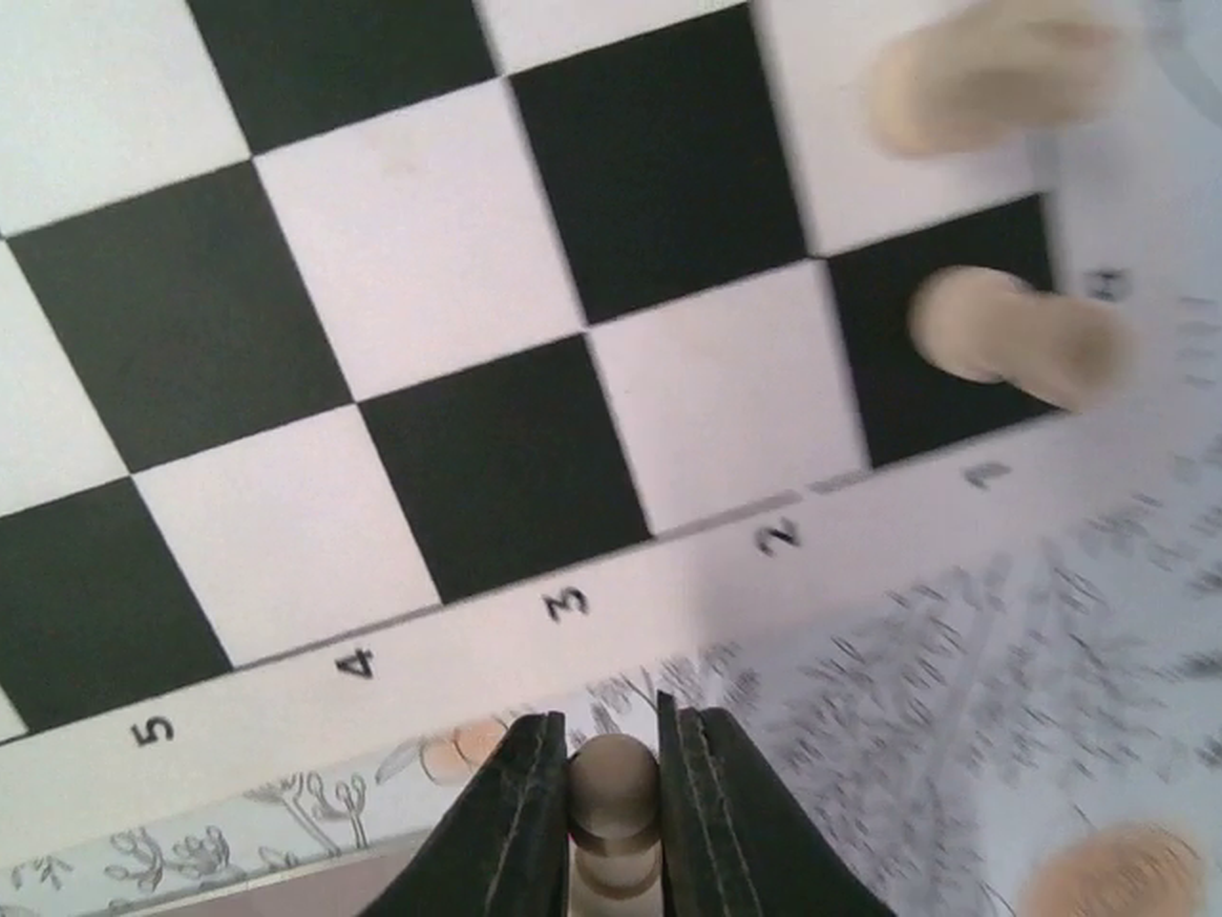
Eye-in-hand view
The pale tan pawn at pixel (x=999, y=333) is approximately 0.012 meters in width.
